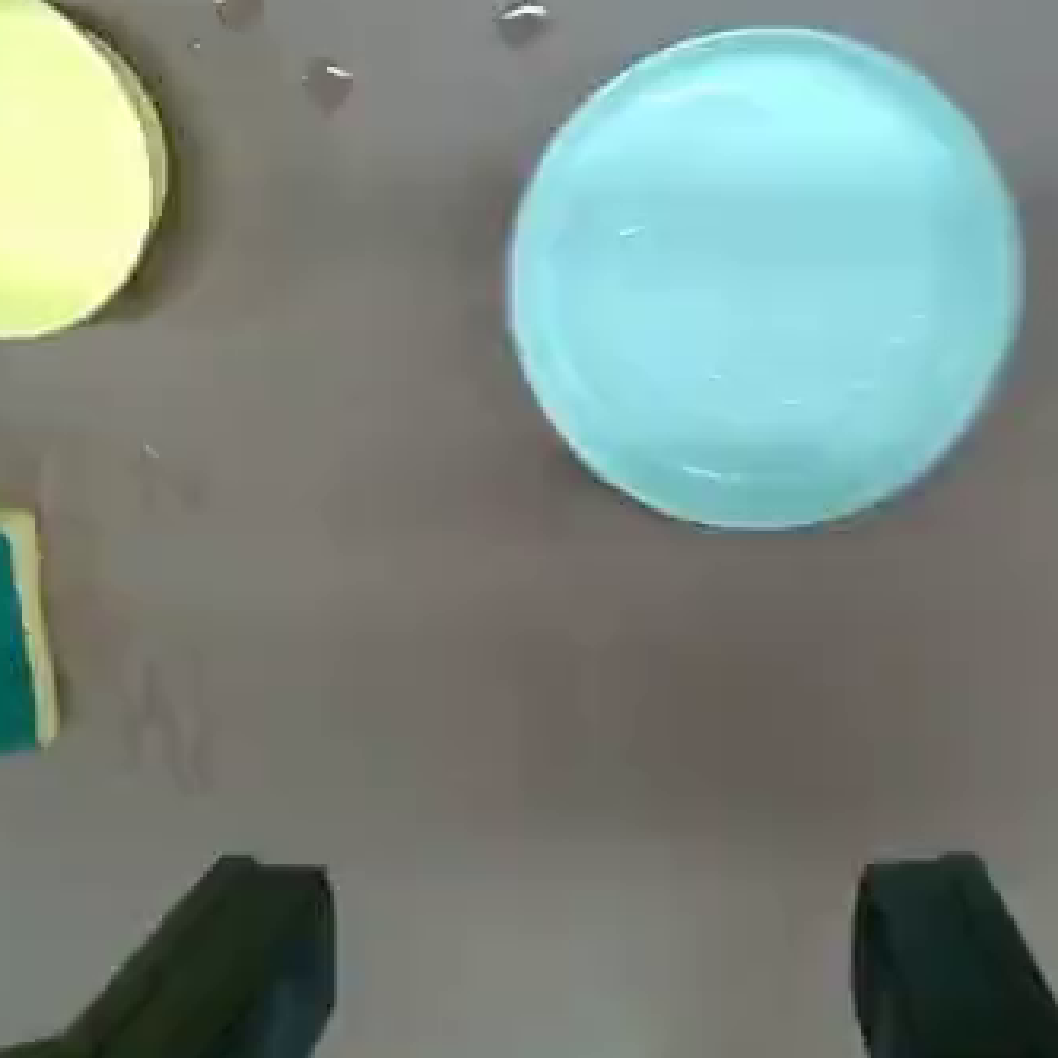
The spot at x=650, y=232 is 0.0 cm above the work surface.
